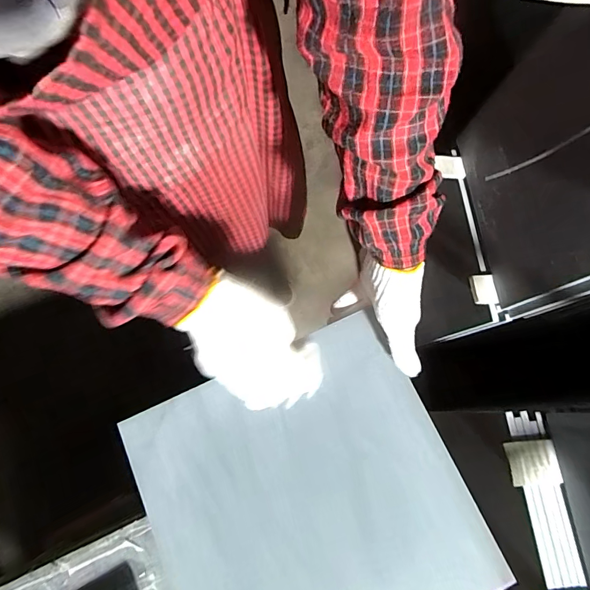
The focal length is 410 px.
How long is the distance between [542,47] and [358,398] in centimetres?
49.0

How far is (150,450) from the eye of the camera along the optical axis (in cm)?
43.4

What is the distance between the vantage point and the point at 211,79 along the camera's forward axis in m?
0.360

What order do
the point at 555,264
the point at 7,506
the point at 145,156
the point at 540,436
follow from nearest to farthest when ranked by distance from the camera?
the point at 145,156 < the point at 555,264 < the point at 540,436 < the point at 7,506

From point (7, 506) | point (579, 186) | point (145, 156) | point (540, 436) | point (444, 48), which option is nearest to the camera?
point (444, 48)

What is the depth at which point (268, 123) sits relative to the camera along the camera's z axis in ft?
1.601

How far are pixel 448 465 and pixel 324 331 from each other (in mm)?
189

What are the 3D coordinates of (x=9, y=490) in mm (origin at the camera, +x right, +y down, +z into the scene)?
(-671, 460, 989)

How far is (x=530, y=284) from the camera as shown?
1.831ft

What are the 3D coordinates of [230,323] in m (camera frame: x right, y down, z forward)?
(-0.060, 0.026, 0.388)

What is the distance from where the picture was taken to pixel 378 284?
15.48 inches

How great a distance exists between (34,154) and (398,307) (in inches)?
12.34

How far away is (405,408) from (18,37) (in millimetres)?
432

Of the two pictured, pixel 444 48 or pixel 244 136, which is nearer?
pixel 444 48

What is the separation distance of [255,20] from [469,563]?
0.559m

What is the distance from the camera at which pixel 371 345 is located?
459 mm

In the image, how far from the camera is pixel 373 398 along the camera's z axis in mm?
444

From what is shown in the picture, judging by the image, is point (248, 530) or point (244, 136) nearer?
point (248, 530)

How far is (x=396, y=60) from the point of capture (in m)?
0.247

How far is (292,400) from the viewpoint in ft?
1.406

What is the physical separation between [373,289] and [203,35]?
0.884 feet

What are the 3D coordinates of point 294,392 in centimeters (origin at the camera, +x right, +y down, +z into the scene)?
(0.0, 10.1, 42.9)

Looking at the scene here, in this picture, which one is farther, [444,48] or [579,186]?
[579,186]
